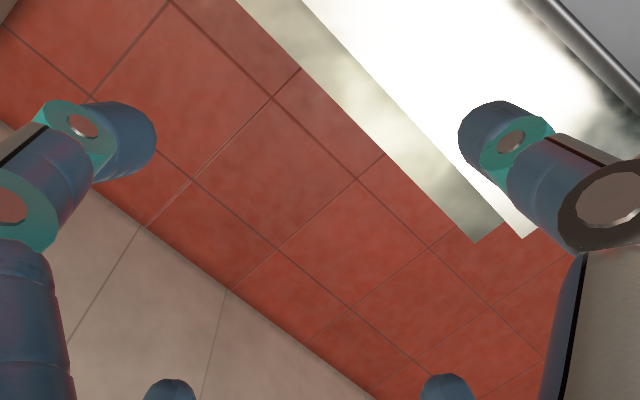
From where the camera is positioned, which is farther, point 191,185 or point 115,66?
point 191,185

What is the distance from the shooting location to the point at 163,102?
3.715 ft

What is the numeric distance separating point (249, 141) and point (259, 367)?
1.935 ft

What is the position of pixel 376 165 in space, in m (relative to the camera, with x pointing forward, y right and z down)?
(1.219, 0.145, -0.088)

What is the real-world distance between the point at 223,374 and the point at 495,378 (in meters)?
0.934

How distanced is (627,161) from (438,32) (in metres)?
0.211

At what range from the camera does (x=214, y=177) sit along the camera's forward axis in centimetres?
122.2

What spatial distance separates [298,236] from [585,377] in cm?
126.6

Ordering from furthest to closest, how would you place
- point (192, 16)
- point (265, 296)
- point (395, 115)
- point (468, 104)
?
point (265, 296)
point (192, 16)
point (395, 115)
point (468, 104)

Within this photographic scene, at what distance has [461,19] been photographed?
251 mm

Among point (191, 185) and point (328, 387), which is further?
point (328, 387)

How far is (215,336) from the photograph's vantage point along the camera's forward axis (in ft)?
3.949

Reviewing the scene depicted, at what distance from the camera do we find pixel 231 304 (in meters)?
1.344

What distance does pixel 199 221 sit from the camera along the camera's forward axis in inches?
50.34

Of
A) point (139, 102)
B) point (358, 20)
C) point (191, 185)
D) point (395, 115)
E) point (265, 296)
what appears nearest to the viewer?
point (358, 20)

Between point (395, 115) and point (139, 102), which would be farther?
point (139, 102)

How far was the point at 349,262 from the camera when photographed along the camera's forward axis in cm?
135.0

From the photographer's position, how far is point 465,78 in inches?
10.45

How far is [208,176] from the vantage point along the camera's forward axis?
4.005ft

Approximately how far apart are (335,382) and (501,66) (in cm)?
137.7

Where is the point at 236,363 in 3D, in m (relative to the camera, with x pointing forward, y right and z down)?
(1.195, -0.209, 0.410)

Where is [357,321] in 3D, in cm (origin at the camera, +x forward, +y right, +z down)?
(144.7, 11.4, 36.9)

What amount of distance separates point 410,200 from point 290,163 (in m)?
0.334
